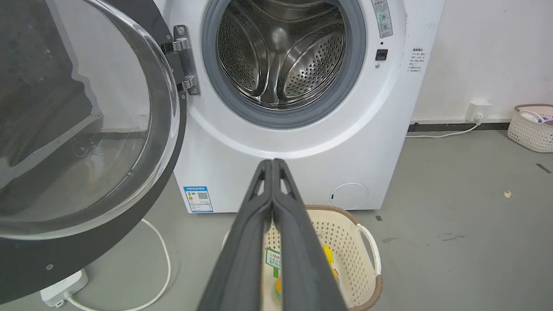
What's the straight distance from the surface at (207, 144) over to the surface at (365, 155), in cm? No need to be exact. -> 40cm
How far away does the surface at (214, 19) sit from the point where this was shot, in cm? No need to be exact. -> 42cm
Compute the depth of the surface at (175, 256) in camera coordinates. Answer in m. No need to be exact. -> 0.61m
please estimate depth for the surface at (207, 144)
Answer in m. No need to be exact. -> 0.56m
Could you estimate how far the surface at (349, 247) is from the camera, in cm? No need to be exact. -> 53cm
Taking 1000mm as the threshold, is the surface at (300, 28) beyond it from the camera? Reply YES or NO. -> NO
